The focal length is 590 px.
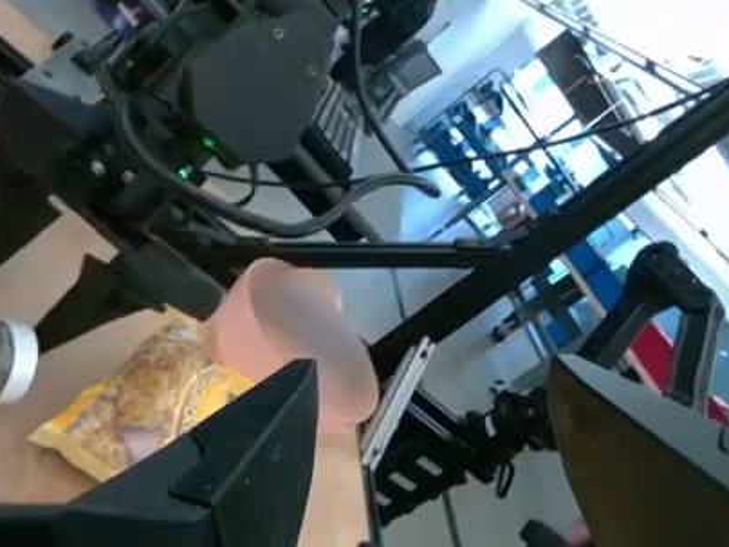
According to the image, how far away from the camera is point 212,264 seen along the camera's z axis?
56.5 centimetres

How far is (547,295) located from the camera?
4574 mm

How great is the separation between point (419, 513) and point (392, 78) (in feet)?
11.19

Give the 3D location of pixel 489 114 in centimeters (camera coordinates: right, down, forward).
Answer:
(101.5, -128.2, 470.2)

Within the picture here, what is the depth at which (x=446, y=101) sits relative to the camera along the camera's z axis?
476.2cm

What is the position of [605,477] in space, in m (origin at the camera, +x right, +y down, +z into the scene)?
(0.035, 0.030, 0.084)

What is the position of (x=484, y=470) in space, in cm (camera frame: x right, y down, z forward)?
(16.4, 26.9, 79.5)

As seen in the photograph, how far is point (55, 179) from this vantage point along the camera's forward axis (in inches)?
11.47

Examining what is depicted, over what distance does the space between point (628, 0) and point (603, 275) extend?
2069 mm

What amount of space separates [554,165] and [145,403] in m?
4.66

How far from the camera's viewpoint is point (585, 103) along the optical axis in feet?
14.91

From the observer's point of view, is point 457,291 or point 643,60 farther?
point 643,60

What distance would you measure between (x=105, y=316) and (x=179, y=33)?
0.16 m

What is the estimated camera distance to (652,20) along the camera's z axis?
4159 mm

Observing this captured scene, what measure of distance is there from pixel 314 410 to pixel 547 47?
197.14 inches

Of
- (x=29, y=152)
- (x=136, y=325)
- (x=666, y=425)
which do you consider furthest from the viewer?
(x=136, y=325)

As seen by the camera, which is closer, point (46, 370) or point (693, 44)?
point (46, 370)

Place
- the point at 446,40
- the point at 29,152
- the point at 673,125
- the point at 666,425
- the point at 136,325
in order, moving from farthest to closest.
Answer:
the point at 446,40, the point at 673,125, the point at 136,325, the point at 29,152, the point at 666,425

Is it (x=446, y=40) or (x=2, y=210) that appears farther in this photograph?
(x=446, y=40)

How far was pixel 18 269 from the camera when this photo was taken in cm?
39.0

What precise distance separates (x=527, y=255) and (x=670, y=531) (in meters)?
0.55

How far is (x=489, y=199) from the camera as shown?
186.30 inches

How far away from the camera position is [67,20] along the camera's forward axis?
249.5 cm
